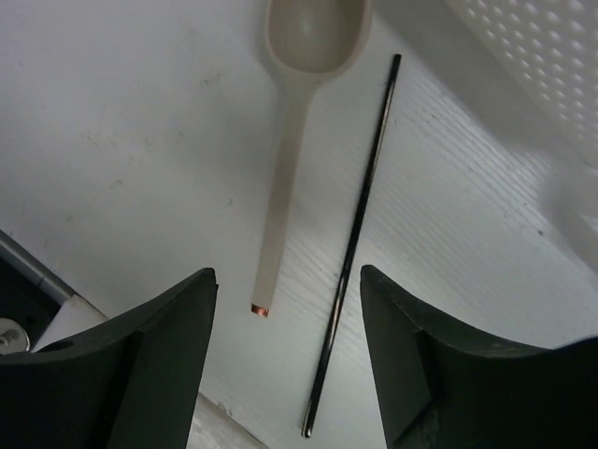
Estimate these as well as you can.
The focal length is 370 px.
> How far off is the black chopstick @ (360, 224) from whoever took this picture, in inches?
Looks like 7.8 inches.
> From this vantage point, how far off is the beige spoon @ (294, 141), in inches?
That's 7.5 inches.
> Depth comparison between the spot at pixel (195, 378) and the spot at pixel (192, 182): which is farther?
The spot at pixel (192, 182) is more distant.
